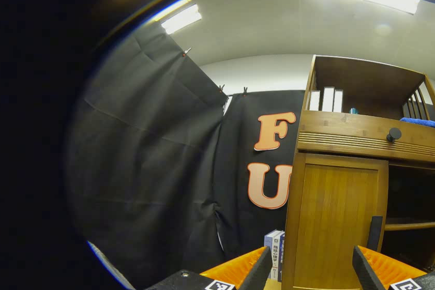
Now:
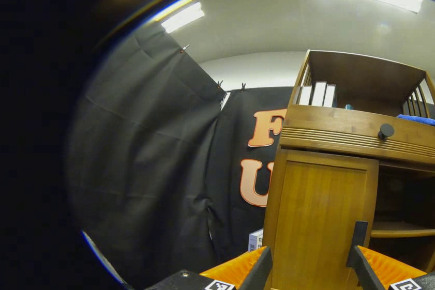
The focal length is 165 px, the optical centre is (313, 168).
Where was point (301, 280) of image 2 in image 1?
[322, 276]
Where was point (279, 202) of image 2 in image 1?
[300, 202]
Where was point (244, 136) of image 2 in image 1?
[250, 140]
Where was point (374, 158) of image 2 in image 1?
[384, 159]
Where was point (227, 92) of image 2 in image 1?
[229, 96]
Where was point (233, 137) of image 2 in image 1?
[238, 141]
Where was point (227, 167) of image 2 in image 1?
[233, 171]
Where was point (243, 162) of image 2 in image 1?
[250, 166]
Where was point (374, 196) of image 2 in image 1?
[385, 193]
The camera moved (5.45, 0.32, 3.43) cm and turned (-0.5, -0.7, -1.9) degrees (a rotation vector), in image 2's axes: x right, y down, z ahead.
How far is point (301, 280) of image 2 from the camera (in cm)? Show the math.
Same point in image 1: (322, 276)
Lens distortion: too large to triangulate
Depth: about 37.6 cm
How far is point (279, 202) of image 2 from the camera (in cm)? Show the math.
Same point in image 1: (300, 202)
Lens distortion: too large to triangulate
Depth: about 42.1 cm
